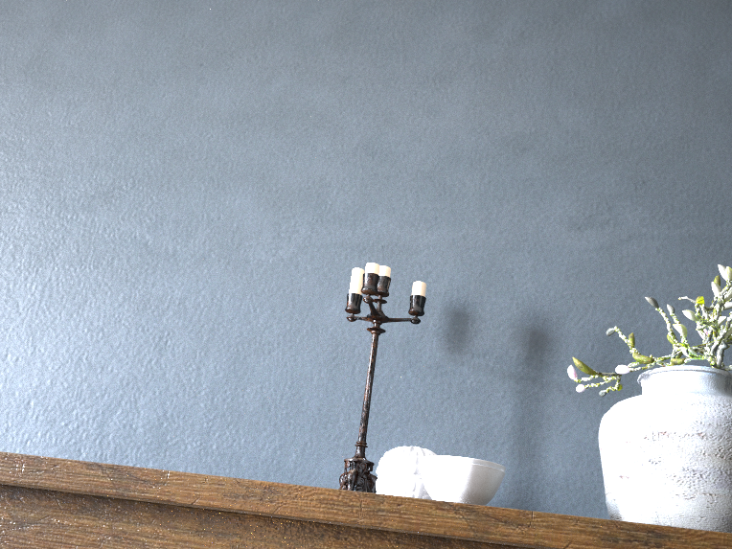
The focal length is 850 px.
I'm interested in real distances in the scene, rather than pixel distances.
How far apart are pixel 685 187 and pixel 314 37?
2.73 feet

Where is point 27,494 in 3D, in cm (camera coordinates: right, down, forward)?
(-46, 30, 114)

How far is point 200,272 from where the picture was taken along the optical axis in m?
1.70

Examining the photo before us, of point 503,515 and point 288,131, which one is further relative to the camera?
point 288,131

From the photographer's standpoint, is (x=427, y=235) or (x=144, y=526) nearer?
(x=144, y=526)

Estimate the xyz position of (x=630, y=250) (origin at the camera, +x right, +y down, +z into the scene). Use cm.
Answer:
(49, -4, 157)

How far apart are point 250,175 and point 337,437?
58 cm

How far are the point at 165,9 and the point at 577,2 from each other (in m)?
0.91

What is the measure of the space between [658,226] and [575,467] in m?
0.48

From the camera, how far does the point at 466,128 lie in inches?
67.6

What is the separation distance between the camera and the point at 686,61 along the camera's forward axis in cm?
169

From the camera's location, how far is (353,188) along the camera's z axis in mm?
1711

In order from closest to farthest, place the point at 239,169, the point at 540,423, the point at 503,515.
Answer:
the point at 503,515 → the point at 540,423 → the point at 239,169

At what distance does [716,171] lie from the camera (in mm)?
1597

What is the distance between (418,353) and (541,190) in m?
0.40

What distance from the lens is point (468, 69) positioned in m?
1.77

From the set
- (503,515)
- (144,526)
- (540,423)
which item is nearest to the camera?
(503,515)

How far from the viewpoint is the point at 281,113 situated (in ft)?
5.92

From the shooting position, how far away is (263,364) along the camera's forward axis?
5.26 feet

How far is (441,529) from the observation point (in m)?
0.99

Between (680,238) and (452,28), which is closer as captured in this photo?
(680,238)

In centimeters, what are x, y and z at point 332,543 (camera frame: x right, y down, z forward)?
(-4, 34, 105)

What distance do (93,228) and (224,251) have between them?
30 centimetres
